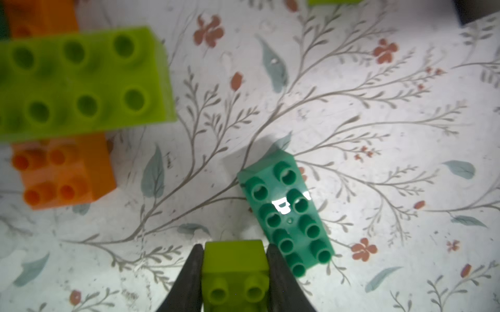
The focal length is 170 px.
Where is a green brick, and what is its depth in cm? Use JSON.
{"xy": [286, 216], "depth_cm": 9.4}
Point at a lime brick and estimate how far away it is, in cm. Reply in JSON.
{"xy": [234, 266], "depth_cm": 7.5}
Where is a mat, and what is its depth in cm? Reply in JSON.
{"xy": [378, 108], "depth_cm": 10.6}
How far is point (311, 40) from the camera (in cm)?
9.8
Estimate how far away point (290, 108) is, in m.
0.104
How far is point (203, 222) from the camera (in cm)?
11.2
